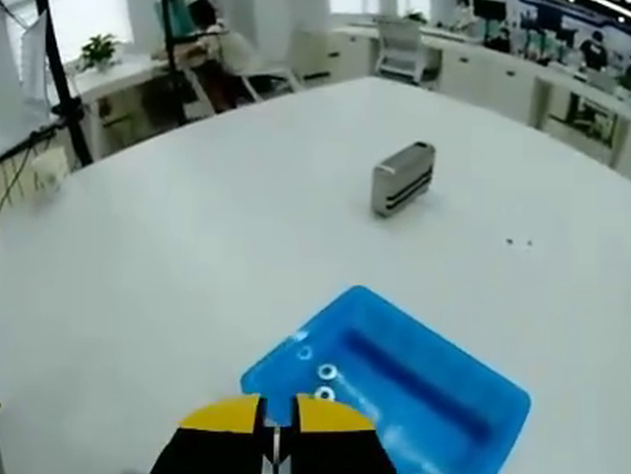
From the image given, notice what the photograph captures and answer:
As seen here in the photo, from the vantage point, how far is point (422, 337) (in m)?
0.229

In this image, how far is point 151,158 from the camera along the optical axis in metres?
0.575

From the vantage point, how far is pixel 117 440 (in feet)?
0.629

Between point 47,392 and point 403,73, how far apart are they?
3.013 meters

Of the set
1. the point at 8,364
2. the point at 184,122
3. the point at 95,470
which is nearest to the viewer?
the point at 95,470

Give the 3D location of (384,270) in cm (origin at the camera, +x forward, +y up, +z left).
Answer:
(34.7, -3.5, -7.4)

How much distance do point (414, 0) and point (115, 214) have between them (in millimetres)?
6460

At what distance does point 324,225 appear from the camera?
405 mm

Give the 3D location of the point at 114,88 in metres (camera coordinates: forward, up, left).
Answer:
(1.571, 0.893, 1.169)

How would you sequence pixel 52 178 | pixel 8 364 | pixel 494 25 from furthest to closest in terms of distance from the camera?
pixel 494 25 > pixel 52 178 > pixel 8 364

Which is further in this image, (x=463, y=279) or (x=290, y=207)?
(x=290, y=207)

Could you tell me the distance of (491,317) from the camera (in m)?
0.295

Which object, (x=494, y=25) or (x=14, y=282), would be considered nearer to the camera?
(x=14, y=282)

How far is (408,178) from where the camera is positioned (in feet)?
1.327

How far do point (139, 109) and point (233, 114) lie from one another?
214.5cm

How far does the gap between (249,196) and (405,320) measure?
297mm

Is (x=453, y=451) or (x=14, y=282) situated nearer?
(x=453, y=451)

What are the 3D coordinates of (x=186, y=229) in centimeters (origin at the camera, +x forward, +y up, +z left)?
(40.0, 1.0, 16.3)

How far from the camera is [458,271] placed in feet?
1.130

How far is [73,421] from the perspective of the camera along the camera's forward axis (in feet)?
0.638

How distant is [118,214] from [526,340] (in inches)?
21.19

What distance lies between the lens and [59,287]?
31.2 cm

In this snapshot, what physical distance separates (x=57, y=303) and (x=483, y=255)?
50.3cm
